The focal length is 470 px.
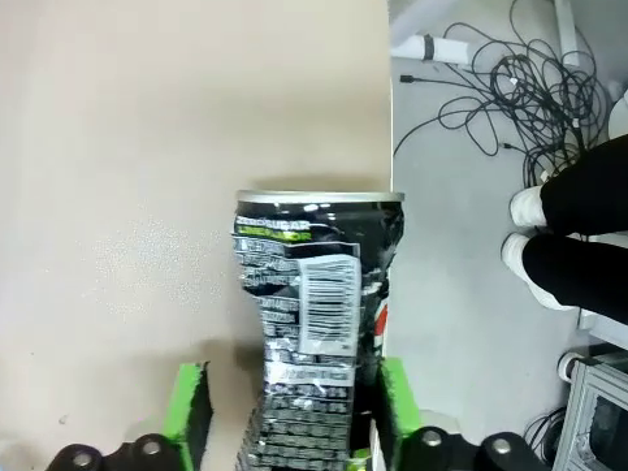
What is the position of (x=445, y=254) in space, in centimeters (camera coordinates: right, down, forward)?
(32.2, 4.5, 111.8)

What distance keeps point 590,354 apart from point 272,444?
1418 mm

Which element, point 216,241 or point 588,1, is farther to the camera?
point 588,1

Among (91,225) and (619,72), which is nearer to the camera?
(91,225)

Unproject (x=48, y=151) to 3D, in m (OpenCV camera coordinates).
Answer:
(-0.100, -0.033, 0.156)

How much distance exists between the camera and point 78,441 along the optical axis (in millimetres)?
166

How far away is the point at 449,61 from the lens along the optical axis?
1080 millimetres

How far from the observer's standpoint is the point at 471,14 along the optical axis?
43.22 inches

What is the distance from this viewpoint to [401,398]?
11.9 centimetres

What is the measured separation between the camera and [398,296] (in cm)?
110.3

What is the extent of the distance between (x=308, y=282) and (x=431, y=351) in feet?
3.529

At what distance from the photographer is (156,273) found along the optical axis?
167 millimetres

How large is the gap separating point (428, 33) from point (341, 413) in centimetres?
113.4

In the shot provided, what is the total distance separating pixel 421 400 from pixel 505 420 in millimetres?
291

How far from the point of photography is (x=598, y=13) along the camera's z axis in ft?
3.769

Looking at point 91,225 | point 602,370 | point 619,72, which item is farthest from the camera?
point 619,72

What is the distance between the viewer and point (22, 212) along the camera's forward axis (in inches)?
6.13

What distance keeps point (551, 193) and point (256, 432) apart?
956mm

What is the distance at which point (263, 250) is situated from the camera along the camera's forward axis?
0.130 metres

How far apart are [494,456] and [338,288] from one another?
0.204ft

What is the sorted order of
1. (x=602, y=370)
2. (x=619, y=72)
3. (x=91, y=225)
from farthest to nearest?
(x=619, y=72), (x=602, y=370), (x=91, y=225)

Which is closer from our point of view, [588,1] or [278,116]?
[278,116]

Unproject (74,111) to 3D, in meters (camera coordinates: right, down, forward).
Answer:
(-0.089, -0.048, 0.157)
